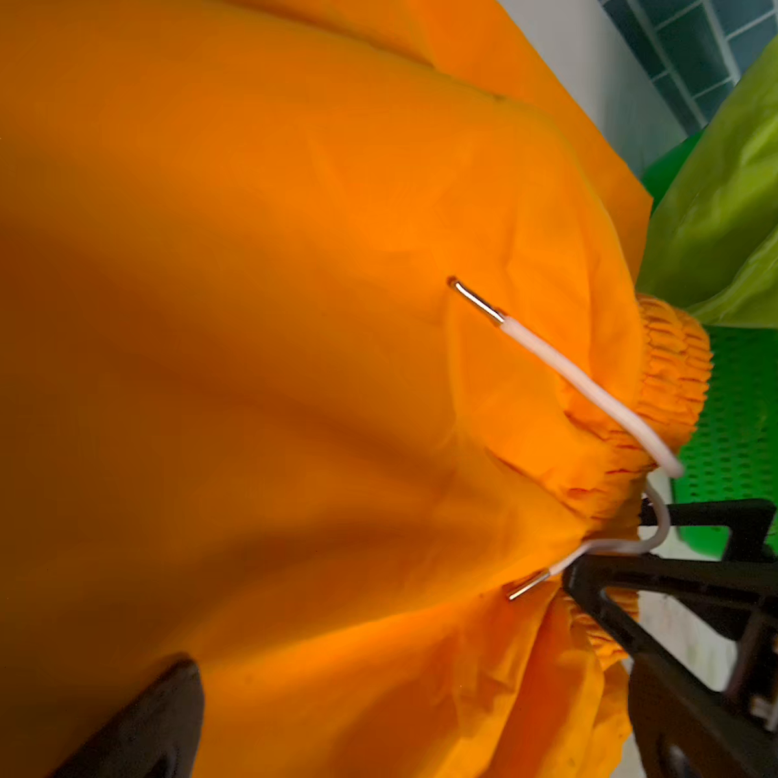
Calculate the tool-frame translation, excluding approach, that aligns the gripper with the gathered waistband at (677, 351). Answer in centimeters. Right 11.0 centimeters, up 3.1 centimeters
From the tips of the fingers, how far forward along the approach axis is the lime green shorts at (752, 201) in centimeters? About 21.4 centimeters
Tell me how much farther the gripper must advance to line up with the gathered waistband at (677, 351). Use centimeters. About 10.8 centimeters
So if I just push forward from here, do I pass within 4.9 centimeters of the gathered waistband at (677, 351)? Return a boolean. False
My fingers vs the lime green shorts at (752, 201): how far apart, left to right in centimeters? Right 19.8 centimeters
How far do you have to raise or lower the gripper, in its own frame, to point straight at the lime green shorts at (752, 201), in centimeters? Up 8.0 centimeters
